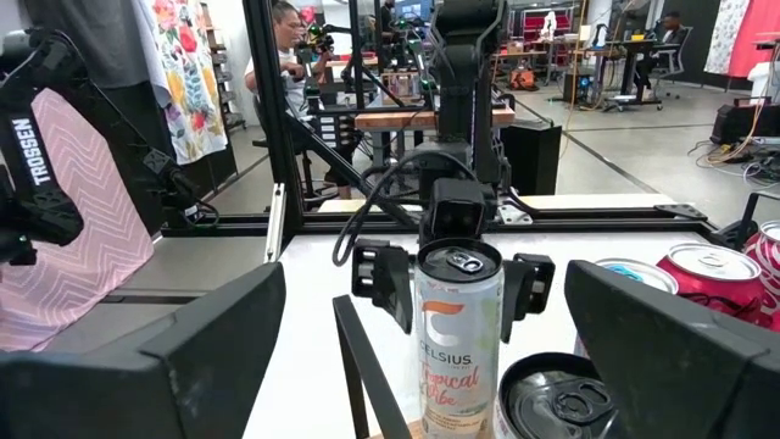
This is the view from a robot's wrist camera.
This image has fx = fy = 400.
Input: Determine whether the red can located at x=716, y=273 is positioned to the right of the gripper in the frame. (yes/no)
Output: Yes.
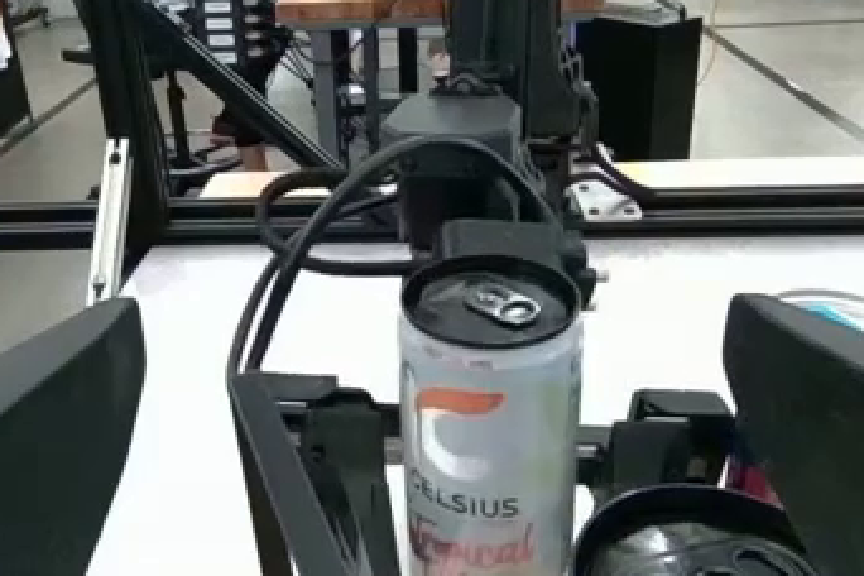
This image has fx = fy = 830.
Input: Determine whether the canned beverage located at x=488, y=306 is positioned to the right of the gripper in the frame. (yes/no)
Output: Yes.
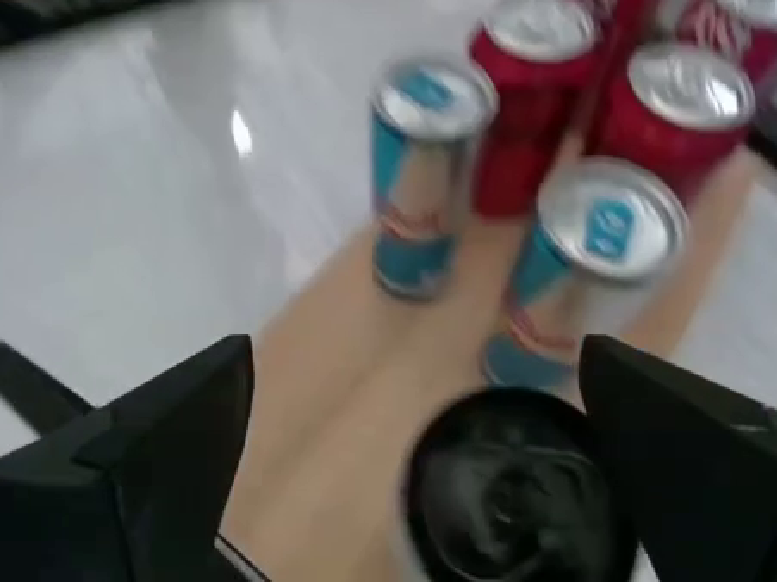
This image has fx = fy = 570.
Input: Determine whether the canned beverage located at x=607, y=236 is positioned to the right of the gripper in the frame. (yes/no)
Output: Yes.
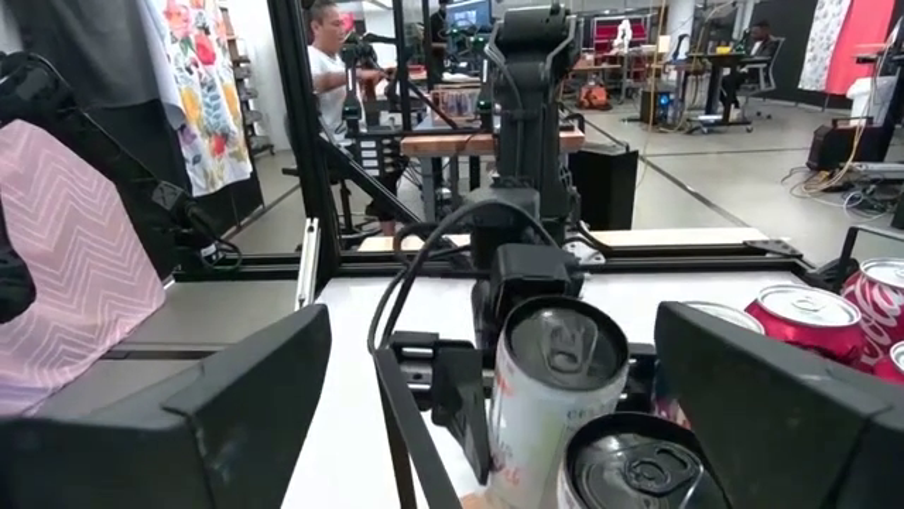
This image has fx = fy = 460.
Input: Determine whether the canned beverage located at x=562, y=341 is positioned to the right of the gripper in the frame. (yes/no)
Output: Yes.
